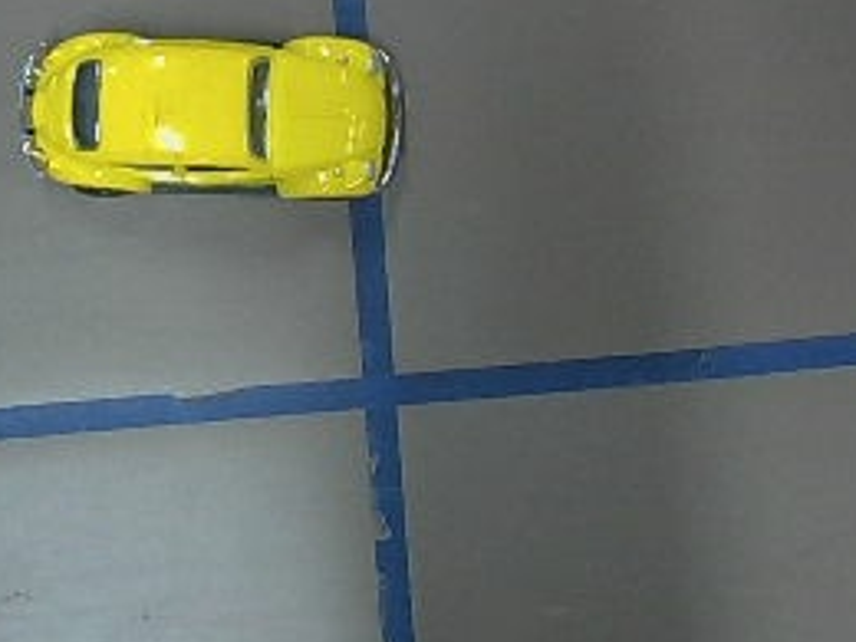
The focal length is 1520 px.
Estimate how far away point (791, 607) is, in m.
0.483
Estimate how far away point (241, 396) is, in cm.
47.8
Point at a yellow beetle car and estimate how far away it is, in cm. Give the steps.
Location: (130, 113)
Endpoints: (23, 112), (399, 118)
Apparent size = √((399 - 23)² + (118 - 112)²) = 376 px
True size ≈ 11.3 cm
Depth = focal length × true size / apparent size = 1520 × 11.3 / 376 = 45.7 cm
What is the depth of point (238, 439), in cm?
47.9
